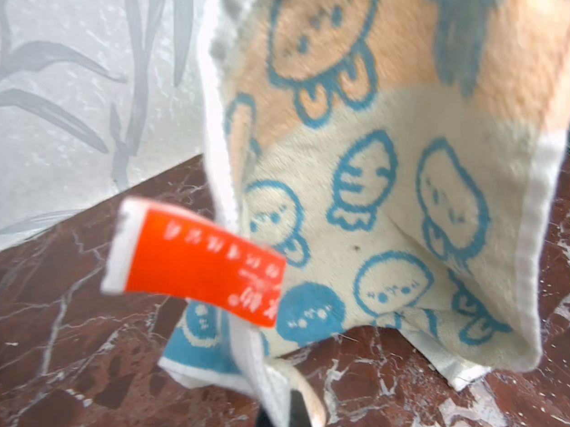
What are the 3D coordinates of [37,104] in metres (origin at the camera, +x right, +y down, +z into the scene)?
(-0.303, -0.124, 0.381)

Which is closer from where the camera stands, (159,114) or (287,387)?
(287,387)

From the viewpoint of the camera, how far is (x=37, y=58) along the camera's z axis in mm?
367

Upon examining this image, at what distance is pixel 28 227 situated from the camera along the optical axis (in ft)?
1.375

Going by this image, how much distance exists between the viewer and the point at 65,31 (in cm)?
37.4

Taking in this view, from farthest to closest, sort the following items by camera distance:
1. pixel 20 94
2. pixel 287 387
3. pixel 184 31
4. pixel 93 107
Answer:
pixel 184 31 → pixel 93 107 → pixel 20 94 → pixel 287 387

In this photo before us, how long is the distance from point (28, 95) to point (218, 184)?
0.437 m

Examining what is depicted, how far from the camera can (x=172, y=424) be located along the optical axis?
0.686 feet

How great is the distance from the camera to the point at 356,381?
0.216 metres

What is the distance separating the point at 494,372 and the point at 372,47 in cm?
22.3

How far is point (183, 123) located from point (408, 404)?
1.533 ft

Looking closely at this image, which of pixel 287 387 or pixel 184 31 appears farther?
pixel 184 31

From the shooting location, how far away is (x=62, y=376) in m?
0.246

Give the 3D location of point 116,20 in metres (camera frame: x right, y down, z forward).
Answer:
(-0.213, -0.227, 0.401)

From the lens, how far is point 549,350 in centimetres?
21.6

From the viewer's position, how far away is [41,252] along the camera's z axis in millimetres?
364

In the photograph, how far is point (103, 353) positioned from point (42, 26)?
34.9 centimetres

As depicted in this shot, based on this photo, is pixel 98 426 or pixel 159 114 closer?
pixel 98 426

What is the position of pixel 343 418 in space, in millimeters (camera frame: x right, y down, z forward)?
(39, 130, 199)

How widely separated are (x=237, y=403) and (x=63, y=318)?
198 mm

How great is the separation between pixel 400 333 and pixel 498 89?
0.201 metres

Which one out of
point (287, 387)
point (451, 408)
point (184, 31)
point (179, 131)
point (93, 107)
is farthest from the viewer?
point (179, 131)

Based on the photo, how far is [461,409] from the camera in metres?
0.195
